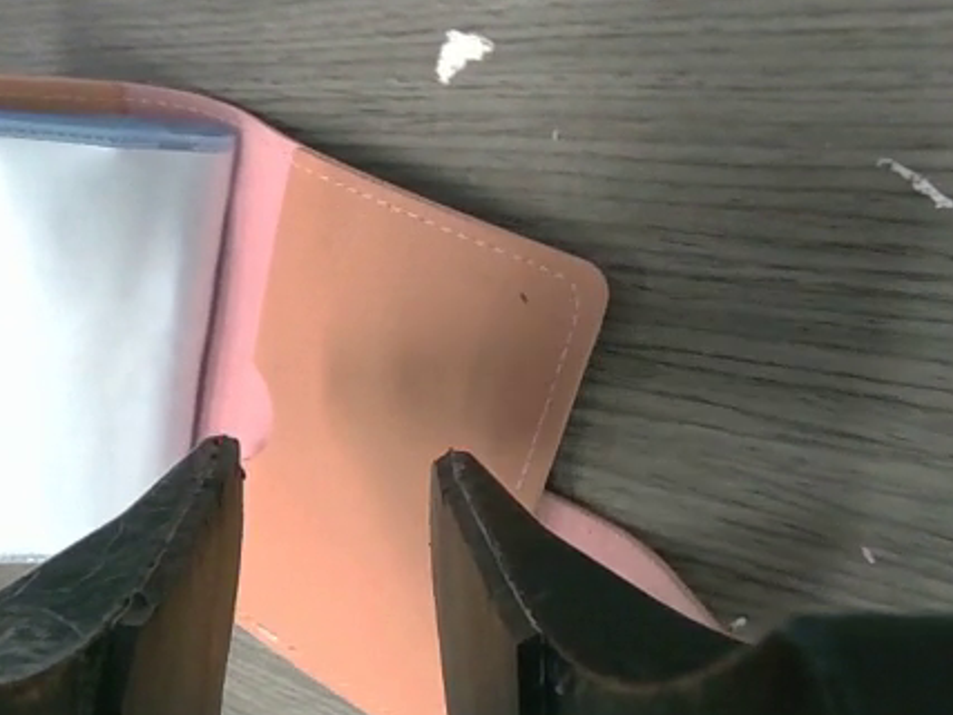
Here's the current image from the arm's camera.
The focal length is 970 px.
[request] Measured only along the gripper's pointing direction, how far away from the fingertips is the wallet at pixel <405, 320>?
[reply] Around 2.4 cm to go.
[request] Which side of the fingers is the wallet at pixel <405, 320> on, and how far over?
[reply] Best guess: 1.1 cm to the right.
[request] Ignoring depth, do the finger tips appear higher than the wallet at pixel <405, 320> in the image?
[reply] No.
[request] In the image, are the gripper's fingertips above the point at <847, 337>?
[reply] No.
